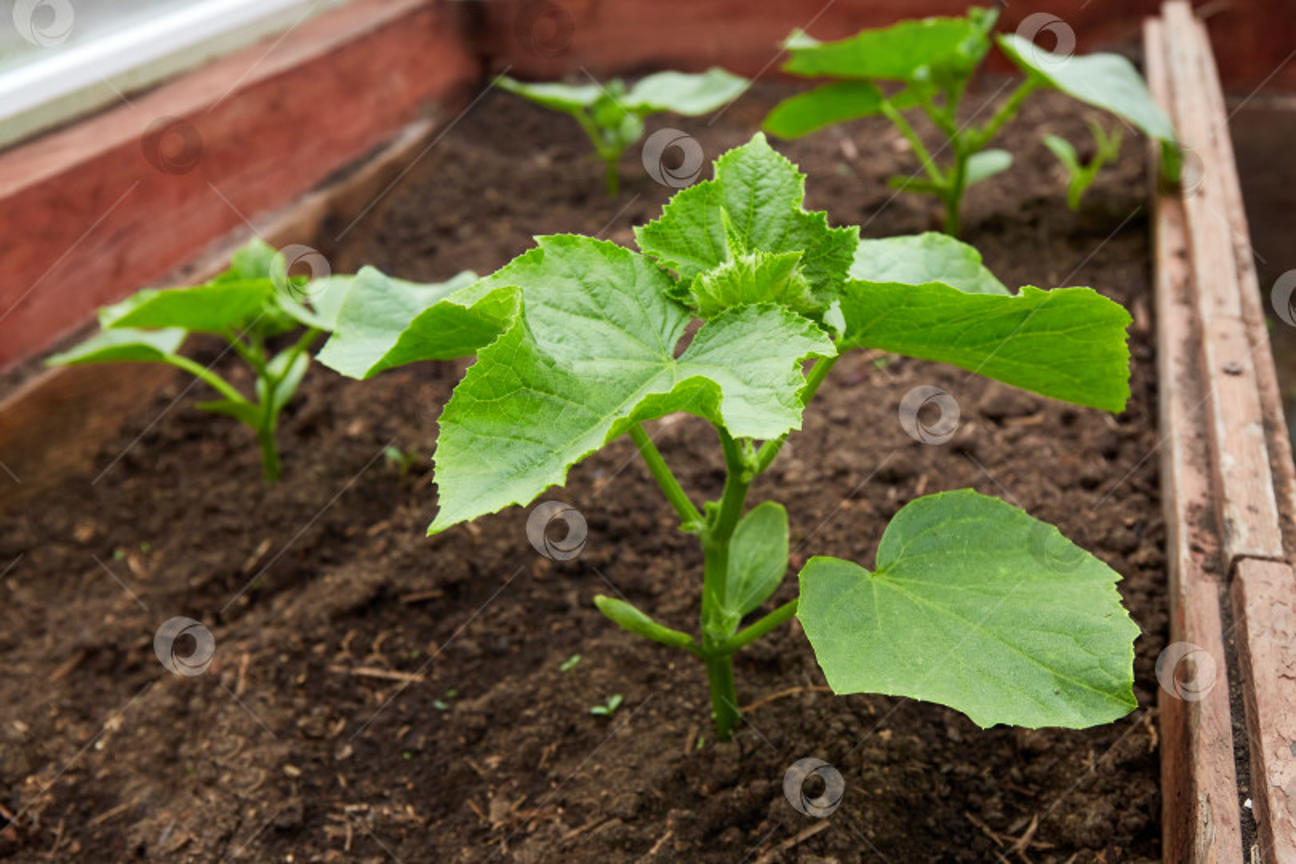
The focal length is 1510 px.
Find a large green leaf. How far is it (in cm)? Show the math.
Pixel: (605, 373)
Opposite edges: (442, 421), (810, 322)
Apparent span = √((810 − 442)² + (421 − 322)²) = 381 px
Actual span ≈ 10.2 cm
Depth = focal length × actual span ÷ apparent span = 1510 × 10.2 ÷ 381 = 40.4 cm
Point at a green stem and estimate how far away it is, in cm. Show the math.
Pixel: (719, 586)
Opposite edges: (716, 736), (728, 436)
Apparent span = √((728 − 716)² + (736 − 436)²) = 300 px
Actual span ≈ 9.7 cm
Depth = focal length × actual span ÷ apparent span = 1510 × 9.7 ÷ 300 = 48.8 cm
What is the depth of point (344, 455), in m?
0.69
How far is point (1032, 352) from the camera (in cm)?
45.6
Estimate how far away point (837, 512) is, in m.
0.61
